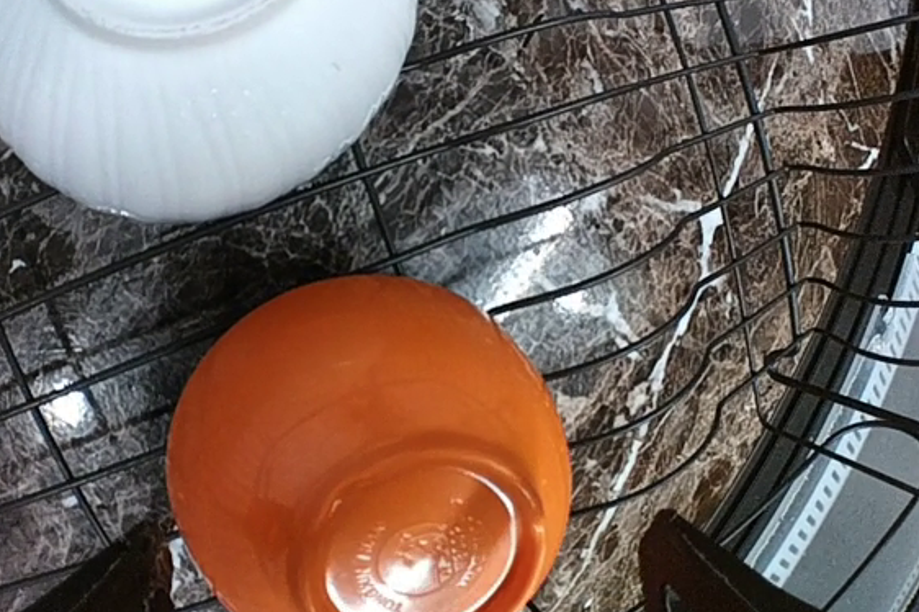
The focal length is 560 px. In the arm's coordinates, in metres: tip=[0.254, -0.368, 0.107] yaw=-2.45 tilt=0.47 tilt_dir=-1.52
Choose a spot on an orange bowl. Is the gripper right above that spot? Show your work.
Orange bowl: pixel (370, 473)
Going straight down, the gripper lands at: (392, 529)
Offset right in the picture ≈ -0.003 m
Offset up in the picture ≈ 0.012 m
Picture right, in the arm's axes = (cos(yaw), sin(yaw)) = (cos(-2.45), sin(-2.45)) = (-0.770, -0.638)
Picture up, in the arm's axes = (-sin(yaw), cos(yaw)) = (0.638, -0.770)
Move = offset right · picture right + offset up · picture up = -0.003 · (-0.770, -0.638) + 0.012 · (0.638, -0.770) = (0.010, -0.007) m
New position = tip + move = (0.254, -0.368) + (0.010, -0.007) = (0.264, -0.375) m
Distance to move = √(0.010² + (-0.007)²) = 0.012 m
Lined up (within 0.02 m)? 0.012 < 0.02, so yes
